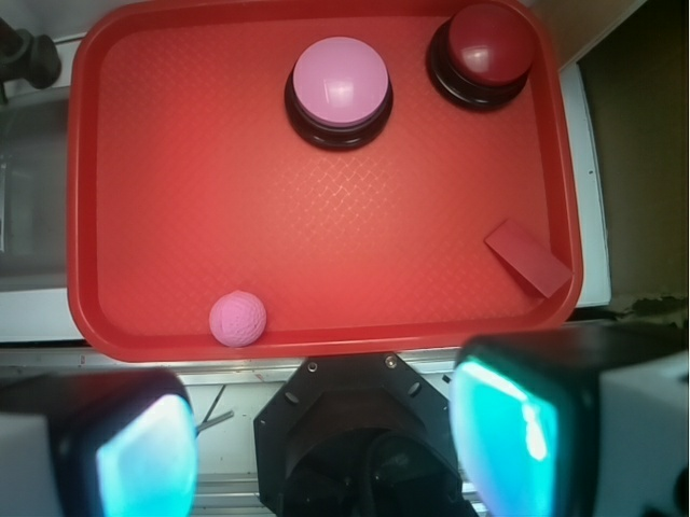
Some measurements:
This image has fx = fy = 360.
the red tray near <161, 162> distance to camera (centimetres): 29.2
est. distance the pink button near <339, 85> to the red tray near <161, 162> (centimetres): 15.8
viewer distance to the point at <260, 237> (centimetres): 29.0
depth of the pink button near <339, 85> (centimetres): 26.4
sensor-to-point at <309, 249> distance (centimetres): 29.1
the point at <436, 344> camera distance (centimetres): 27.8
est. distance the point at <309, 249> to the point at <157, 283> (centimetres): 12.7
